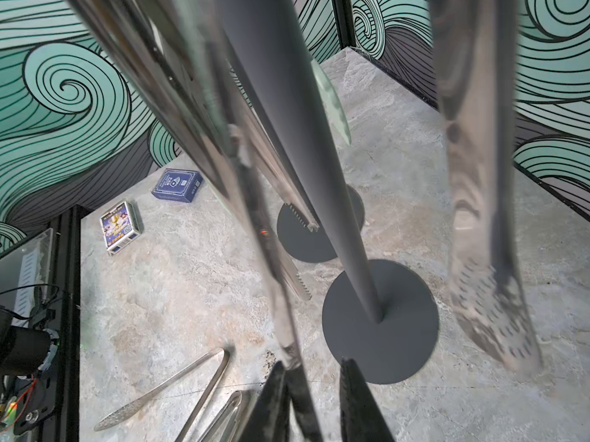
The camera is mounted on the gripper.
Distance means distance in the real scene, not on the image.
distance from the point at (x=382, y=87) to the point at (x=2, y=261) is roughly 881mm
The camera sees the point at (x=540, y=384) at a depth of 271mm.
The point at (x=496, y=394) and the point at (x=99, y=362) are 543mm apart.
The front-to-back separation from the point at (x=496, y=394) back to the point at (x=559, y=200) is 80mm.
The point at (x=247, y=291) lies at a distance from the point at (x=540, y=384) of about 359mm.
